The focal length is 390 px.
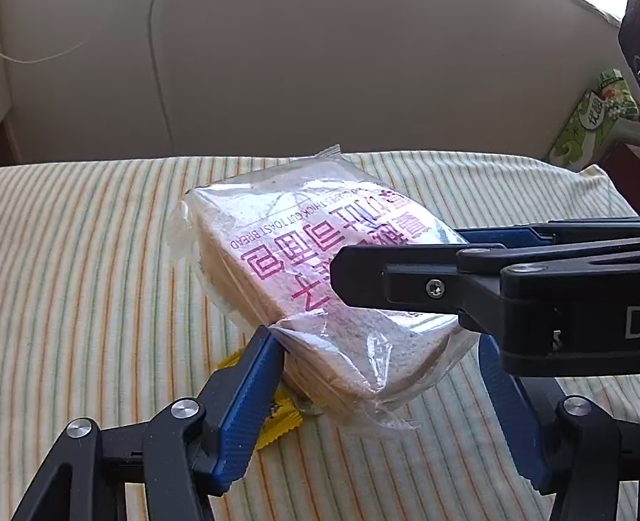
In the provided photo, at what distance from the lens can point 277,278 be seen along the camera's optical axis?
122 mm

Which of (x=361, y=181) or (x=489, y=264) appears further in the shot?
(x=361, y=181)

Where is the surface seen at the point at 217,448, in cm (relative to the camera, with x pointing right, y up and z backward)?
(-2.3, -3.9, -7.3)

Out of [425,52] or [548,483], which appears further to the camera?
[425,52]

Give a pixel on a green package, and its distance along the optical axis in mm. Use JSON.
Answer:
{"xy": [593, 121], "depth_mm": 673}

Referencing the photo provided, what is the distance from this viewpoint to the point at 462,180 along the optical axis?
0.993 ft

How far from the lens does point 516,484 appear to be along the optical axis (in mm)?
155

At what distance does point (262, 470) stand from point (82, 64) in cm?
61.3

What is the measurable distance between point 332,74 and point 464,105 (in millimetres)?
279

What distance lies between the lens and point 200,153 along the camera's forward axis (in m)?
0.640

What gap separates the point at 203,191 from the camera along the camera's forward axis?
14.5cm

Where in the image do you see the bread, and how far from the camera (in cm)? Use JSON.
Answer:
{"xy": [322, 285], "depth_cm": 12.3}

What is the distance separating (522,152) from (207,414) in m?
0.928

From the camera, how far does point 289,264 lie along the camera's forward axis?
12.6cm

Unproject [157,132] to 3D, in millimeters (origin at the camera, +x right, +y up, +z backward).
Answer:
(-283, 207, -591)

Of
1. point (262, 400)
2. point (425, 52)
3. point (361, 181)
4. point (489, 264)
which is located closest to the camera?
point (489, 264)

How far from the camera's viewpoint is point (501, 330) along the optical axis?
61 millimetres

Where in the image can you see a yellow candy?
(278, 417)

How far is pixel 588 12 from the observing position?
0.514 m

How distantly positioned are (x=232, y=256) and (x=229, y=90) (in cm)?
52.5
